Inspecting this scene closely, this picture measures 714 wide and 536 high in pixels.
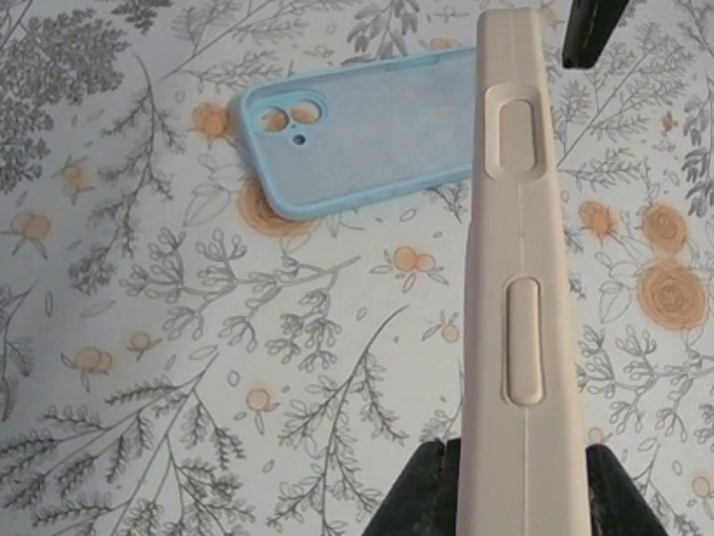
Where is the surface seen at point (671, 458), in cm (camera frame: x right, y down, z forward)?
(14.6, 8.9, 33.8)

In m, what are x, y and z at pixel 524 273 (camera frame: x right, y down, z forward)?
(0.020, 0.001, 0.088)

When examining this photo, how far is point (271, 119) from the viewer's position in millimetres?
392

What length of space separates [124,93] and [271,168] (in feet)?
0.27

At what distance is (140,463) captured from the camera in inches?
12.62

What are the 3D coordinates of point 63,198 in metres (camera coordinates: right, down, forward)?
(-0.128, -0.032, 0.365)

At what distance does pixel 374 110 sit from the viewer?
400mm

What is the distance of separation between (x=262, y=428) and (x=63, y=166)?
0.15m

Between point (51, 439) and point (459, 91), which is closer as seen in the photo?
point (51, 439)

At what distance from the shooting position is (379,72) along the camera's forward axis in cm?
41.1

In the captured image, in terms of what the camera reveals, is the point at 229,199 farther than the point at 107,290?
Yes

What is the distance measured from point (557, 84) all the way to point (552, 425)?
384 millimetres

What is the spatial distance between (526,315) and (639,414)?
11.57 inches

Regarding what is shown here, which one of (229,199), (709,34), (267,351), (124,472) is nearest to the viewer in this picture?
(124,472)

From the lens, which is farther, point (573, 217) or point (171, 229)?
point (573, 217)

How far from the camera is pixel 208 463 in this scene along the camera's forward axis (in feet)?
1.06

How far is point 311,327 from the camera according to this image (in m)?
0.35

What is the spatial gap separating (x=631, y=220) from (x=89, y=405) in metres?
0.27

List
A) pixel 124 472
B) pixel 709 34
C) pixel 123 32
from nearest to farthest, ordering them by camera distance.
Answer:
pixel 124 472 < pixel 123 32 < pixel 709 34

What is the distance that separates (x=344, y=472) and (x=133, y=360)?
0.10 meters

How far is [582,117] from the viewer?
41.6 centimetres

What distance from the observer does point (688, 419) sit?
1.138 feet

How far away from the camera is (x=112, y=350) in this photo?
0.34 m
